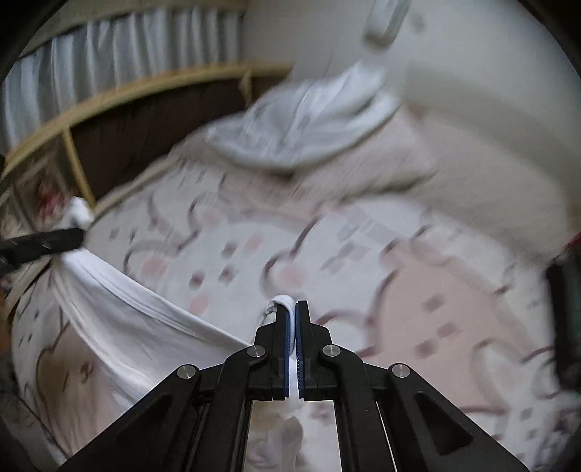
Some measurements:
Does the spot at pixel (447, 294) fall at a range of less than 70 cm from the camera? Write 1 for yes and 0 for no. 1
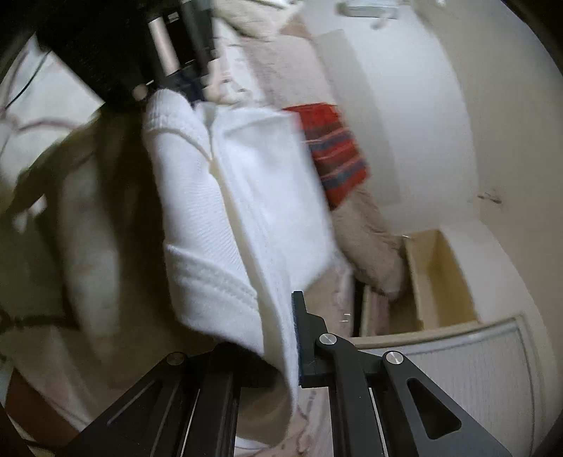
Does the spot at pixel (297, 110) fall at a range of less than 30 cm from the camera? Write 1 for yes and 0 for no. 0
